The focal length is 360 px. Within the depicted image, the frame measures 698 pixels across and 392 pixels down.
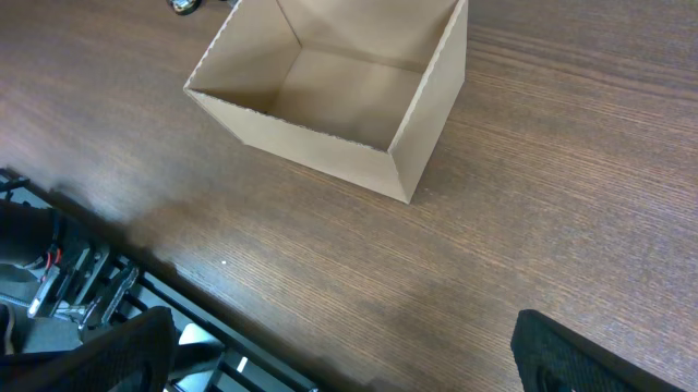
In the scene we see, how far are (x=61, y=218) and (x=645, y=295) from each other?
54.3 centimetres

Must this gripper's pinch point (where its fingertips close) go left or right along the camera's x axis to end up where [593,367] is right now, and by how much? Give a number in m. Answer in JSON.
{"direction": "right", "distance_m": 0.046}

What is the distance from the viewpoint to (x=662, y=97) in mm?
280

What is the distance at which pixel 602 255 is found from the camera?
0.259 m

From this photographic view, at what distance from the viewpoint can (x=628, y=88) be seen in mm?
290

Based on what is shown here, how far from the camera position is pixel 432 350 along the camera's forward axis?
0.273m

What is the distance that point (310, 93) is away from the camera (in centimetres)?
38.4

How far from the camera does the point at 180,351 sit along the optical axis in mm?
282

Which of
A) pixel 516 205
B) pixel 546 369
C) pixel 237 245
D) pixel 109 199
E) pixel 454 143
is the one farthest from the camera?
pixel 109 199

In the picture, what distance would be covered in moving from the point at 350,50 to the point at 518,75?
6.57 inches

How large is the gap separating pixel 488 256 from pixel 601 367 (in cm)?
22.9

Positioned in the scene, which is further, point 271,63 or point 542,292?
point 271,63

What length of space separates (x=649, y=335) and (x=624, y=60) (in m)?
0.221

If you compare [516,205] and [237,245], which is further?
[237,245]

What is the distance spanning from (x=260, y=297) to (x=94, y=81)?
0.418 metres

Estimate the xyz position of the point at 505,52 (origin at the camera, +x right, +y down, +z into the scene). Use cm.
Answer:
(15.1, -13.4, 33.2)

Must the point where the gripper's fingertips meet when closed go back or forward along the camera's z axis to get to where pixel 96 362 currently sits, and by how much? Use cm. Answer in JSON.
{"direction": "back", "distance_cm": 2.9}

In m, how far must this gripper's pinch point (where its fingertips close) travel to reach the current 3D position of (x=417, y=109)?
0.174

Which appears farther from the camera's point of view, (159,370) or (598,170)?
(598,170)

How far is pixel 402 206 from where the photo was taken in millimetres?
315

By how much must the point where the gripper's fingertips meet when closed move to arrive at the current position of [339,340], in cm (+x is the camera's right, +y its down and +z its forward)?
(-0.5, 8.7, 20.1)

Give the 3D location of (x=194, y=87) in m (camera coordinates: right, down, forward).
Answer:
(-0.128, -0.091, 0.298)

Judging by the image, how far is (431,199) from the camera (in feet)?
1.016

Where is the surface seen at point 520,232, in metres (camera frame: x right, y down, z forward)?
(0.139, 0.030, 0.281)

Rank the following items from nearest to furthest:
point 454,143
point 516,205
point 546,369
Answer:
point 546,369, point 516,205, point 454,143

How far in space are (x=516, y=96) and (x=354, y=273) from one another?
21.4 cm

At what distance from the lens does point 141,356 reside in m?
0.079
